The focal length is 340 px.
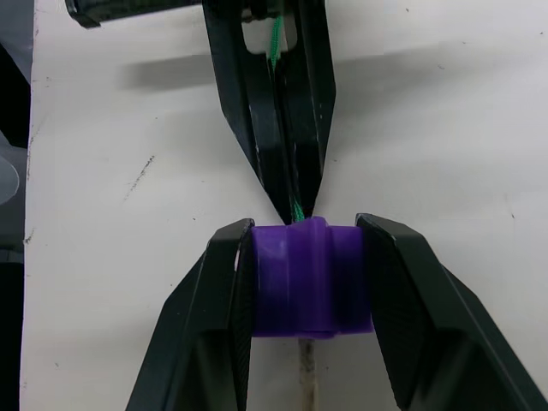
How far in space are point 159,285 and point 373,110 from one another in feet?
0.332

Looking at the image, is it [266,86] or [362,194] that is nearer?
[266,86]

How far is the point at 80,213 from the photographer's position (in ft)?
0.390

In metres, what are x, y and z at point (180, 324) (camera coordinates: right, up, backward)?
(-0.017, -0.022, -0.060)

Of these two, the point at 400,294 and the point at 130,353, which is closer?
the point at 400,294

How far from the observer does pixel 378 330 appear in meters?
0.080

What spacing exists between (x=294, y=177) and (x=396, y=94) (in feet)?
0.215

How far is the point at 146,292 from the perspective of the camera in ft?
0.356

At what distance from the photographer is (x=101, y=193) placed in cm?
12.2

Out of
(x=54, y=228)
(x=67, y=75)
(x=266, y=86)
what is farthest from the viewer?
(x=67, y=75)

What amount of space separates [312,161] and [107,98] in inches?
3.70

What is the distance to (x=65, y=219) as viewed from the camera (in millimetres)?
118

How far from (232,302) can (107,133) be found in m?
0.101

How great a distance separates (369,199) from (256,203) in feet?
0.130

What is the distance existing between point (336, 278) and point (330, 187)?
0.042 metres

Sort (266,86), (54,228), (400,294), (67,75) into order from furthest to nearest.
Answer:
(67,75)
(54,228)
(266,86)
(400,294)

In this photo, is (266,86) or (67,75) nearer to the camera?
(266,86)

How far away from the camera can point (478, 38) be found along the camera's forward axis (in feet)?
0.469

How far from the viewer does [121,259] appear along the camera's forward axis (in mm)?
113

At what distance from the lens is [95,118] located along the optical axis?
13.4 centimetres

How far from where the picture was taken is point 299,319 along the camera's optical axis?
8.0 cm

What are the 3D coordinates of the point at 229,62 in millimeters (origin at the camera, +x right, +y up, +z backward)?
(-13, 40, -95)

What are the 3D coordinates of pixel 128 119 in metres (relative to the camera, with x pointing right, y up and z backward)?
(-0.058, 0.033, -0.133)
